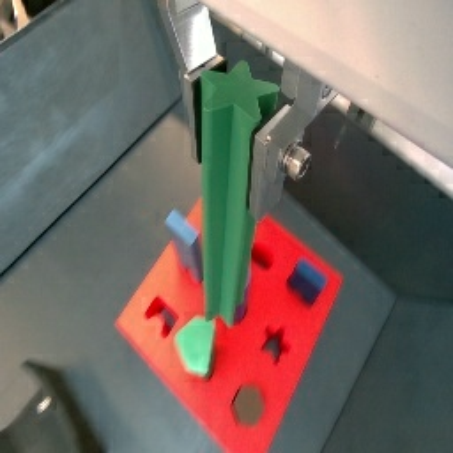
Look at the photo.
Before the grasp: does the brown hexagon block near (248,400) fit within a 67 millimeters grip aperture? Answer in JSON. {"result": true}
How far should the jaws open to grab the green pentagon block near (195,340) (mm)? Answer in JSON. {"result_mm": 37}
